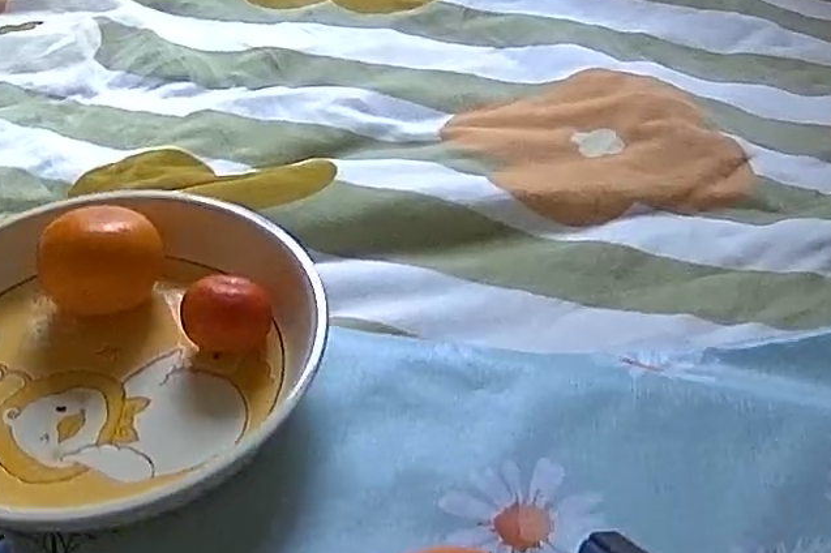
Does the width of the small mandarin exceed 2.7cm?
yes
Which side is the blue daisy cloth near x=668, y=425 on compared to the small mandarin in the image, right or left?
right
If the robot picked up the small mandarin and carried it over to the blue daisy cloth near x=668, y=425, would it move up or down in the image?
down
